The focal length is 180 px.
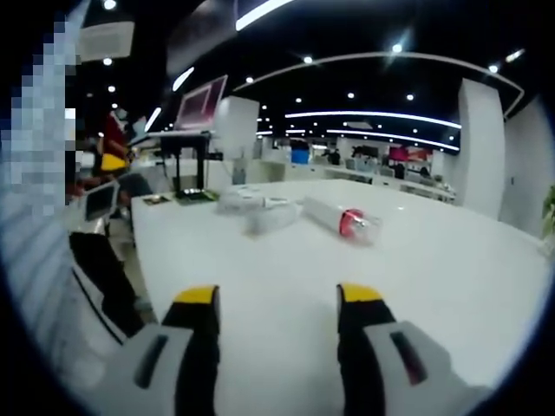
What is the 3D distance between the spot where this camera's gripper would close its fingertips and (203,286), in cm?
7.3

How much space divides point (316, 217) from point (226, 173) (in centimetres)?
199.3

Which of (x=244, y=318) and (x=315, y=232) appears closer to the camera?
(x=244, y=318)

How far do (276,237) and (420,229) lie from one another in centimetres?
29.5

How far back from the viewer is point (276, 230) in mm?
253

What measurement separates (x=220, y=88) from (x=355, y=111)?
478.5cm

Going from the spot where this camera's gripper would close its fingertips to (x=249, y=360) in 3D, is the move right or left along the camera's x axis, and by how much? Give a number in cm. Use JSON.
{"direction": "left", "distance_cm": 2.7}

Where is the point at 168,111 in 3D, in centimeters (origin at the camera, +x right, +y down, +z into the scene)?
(-302.9, -262.8, 381.9)

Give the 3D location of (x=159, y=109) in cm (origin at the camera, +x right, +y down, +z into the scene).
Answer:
(-330.9, -271.0, 372.4)

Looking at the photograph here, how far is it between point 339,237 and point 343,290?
0.16 meters

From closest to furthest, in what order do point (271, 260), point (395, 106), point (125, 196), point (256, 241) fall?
point (271, 260) < point (256, 241) < point (125, 196) < point (395, 106)

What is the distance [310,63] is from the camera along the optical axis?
2.44 m

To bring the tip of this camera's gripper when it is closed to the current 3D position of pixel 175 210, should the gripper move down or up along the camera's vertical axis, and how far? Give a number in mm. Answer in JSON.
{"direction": "up", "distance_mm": 49}

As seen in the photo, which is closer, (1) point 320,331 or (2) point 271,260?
(1) point 320,331

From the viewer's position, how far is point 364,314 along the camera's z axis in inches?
2.75

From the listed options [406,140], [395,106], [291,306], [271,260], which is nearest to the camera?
[291,306]

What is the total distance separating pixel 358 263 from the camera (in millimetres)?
178

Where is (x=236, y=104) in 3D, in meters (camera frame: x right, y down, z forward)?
(-1.143, -2.764, 4.255)

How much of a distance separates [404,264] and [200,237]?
253 mm

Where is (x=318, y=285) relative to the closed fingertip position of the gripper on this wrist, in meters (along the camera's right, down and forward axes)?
(0.023, 0.012, 0.015)

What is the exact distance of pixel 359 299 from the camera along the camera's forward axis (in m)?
0.08

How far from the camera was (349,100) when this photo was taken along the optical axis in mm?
3852

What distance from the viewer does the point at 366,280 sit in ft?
0.48

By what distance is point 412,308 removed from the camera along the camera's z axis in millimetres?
101

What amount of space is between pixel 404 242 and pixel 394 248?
1.59 inches

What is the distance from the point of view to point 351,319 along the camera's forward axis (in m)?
0.07

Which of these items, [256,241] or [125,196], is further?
[125,196]
